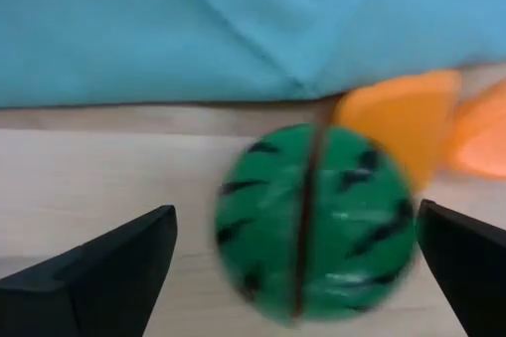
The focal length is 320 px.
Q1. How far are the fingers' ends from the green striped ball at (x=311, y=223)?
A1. About 1 in straight-line.

